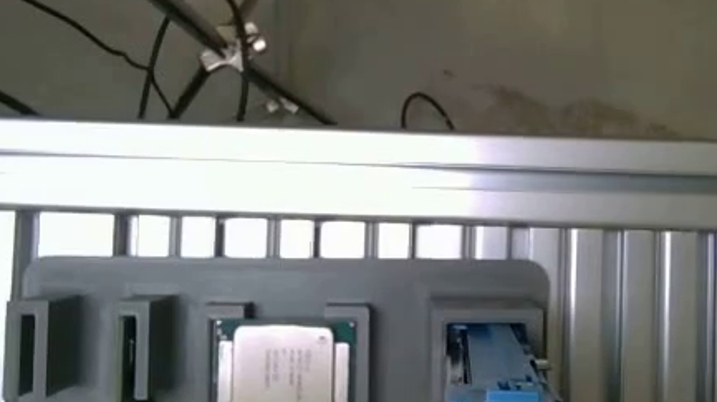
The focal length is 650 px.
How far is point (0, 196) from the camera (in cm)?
26.1
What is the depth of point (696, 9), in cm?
116.9
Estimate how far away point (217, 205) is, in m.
0.265
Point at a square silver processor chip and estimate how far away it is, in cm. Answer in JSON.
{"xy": [283, 363], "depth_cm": 24.3}
